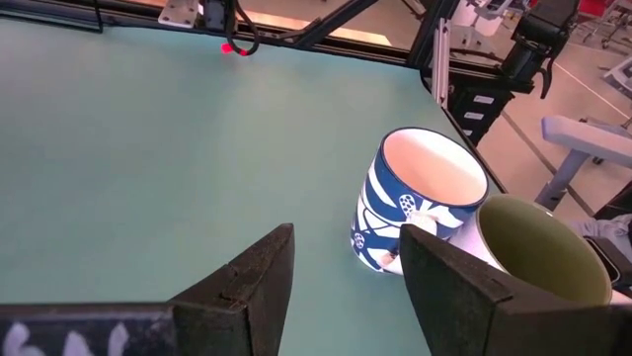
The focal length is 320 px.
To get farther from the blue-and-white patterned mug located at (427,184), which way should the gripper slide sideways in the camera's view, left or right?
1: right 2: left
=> 2: left
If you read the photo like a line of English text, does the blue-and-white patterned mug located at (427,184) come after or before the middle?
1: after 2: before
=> 1: after
